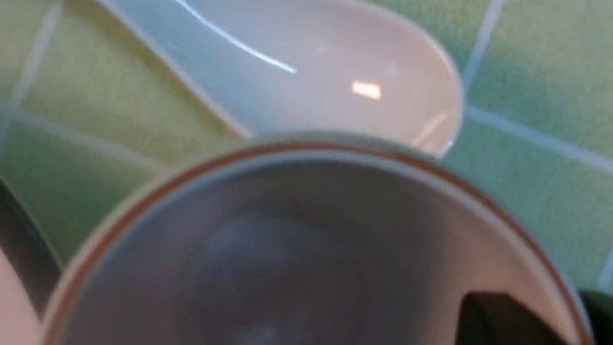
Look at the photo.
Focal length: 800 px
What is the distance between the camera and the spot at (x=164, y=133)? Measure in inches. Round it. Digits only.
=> 7
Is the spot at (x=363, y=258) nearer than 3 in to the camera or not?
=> no
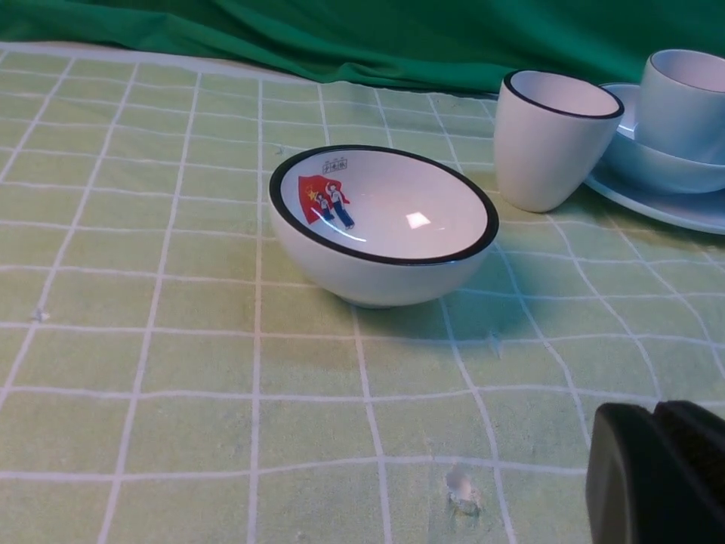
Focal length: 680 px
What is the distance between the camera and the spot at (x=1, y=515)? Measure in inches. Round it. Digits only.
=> 9
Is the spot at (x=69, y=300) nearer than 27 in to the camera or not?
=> yes
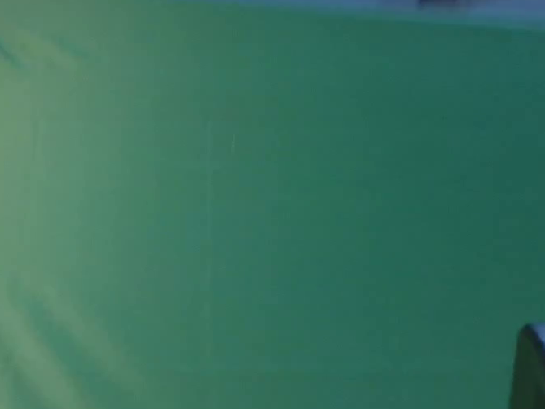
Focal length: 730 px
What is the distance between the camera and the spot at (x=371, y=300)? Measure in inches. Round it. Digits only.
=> 17
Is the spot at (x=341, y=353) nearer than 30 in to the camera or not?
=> yes
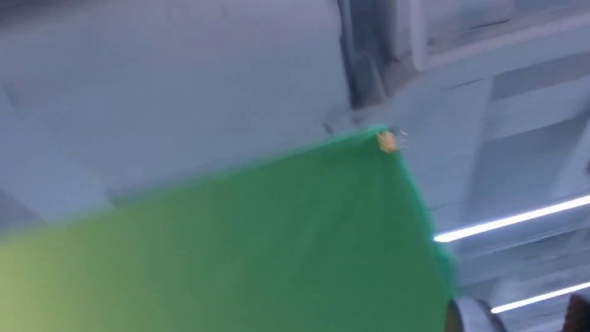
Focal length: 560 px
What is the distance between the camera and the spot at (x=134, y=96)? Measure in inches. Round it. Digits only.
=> 42
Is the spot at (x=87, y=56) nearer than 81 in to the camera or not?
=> yes
